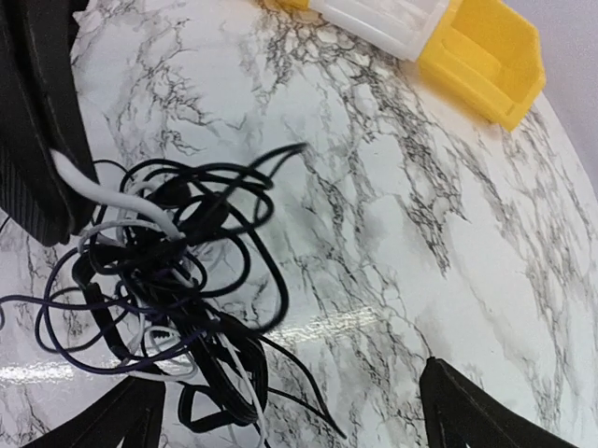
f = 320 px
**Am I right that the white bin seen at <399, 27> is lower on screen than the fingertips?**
No.

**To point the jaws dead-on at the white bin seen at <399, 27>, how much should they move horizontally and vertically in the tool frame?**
10.3 cm right and 14.1 cm up.

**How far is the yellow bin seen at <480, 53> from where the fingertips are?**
44.7 cm.

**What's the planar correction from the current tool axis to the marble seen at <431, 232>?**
10.8 cm right and 2.3 cm down.

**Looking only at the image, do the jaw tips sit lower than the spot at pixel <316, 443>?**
No.

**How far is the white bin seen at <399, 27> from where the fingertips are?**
30.4 cm.

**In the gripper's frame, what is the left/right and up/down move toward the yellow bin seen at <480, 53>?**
25.4 cm right and 14.1 cm up.

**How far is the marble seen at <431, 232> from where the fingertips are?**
18.2 cm.

